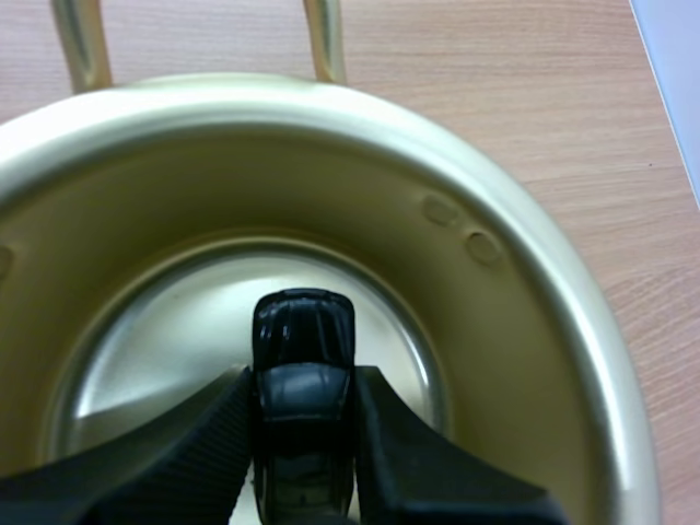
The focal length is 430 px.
point 640,167 or point 106,112 farther away: Point 640,167.
farther from camera (point 328,366 vs point 107,357): Point 107,357.
estimated depth of point 294,307: 10.7 cm.
